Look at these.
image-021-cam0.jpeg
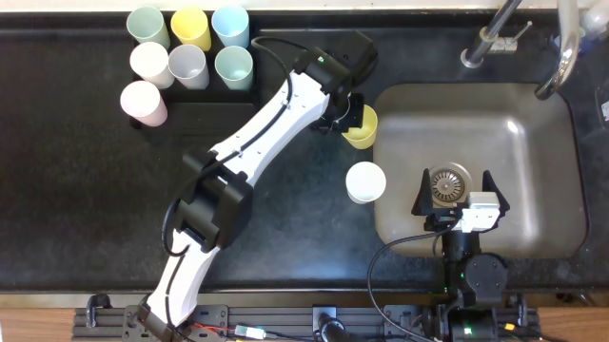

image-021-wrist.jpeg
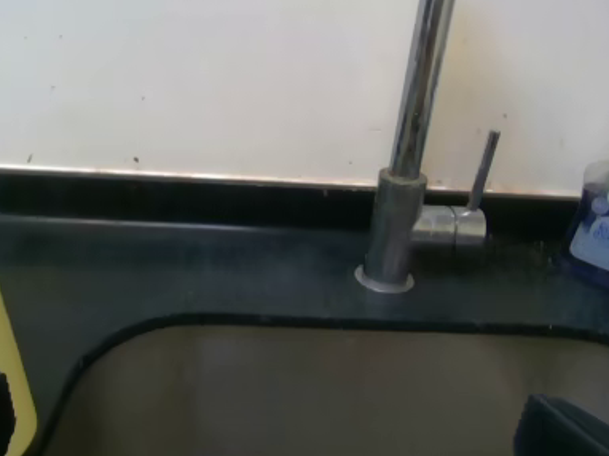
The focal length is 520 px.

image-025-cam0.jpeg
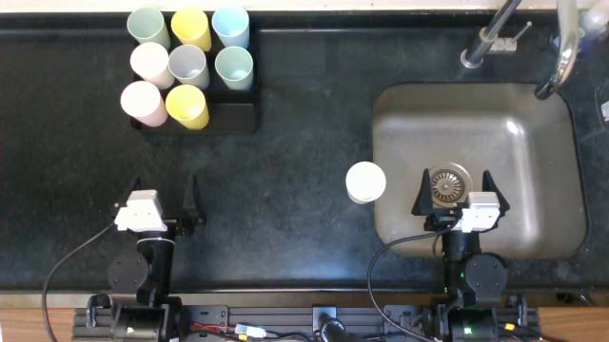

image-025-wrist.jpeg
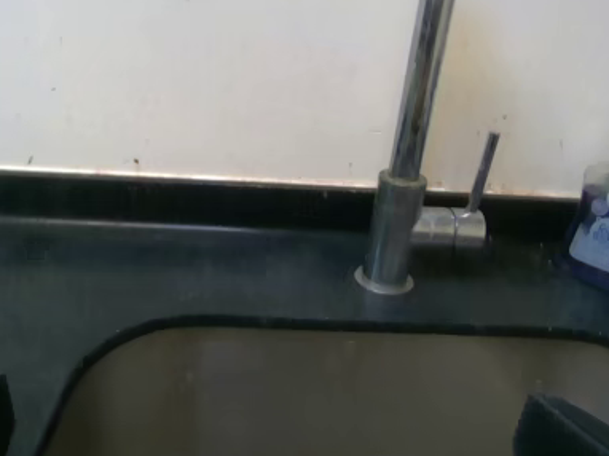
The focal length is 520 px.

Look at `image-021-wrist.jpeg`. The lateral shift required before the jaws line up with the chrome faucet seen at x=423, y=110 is 0.108m right.
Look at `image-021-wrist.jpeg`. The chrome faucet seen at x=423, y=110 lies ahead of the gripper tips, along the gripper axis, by 0.299m.
